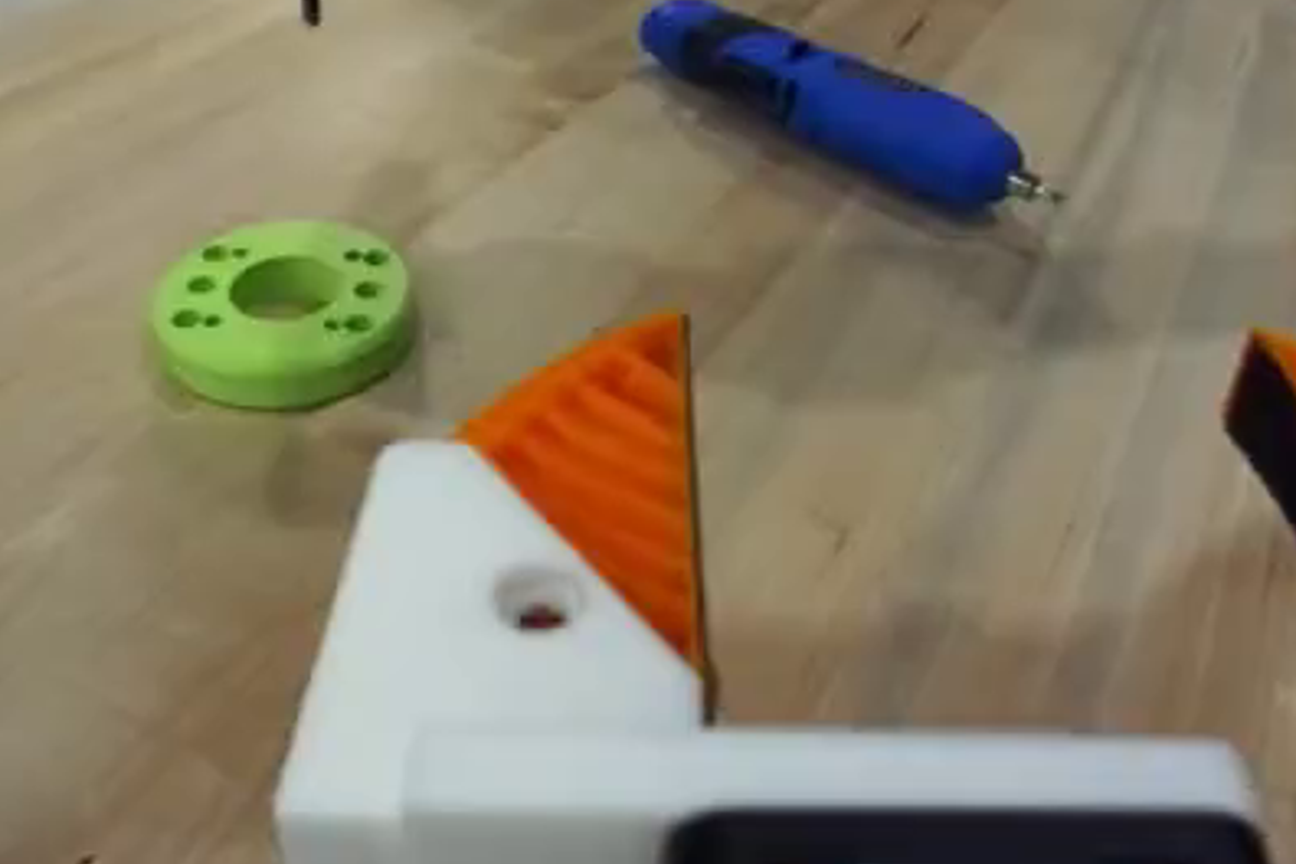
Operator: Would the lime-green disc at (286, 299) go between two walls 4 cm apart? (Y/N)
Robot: N
